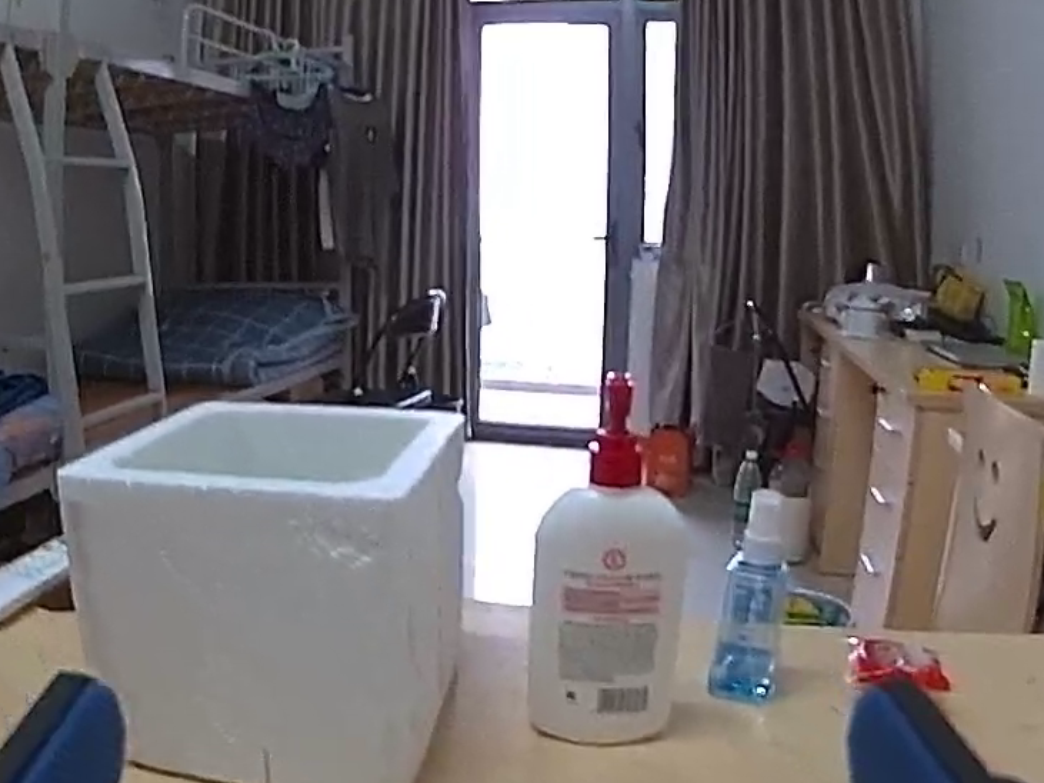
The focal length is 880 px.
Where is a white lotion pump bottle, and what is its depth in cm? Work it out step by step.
Location: (604, 602)
Endpoints: (536, 554), (686, 565)
Apparent span = sqrt((686 - 536)^2 + (565 - 554)^2) = 150 px
Actual span: about 7.6 cm
Distance from the camera = focal length * actual span / apparent span = 880 * 7.6 / 150 = 44.6 cm
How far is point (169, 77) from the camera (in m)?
2.338
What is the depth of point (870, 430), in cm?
239.9
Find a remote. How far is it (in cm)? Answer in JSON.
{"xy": [12, 580], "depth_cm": 58.7}
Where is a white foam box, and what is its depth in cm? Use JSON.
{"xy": [269, 602], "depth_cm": 37.5}
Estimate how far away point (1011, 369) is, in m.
1.799
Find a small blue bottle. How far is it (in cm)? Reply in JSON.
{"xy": [750, 616], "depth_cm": 49.0}
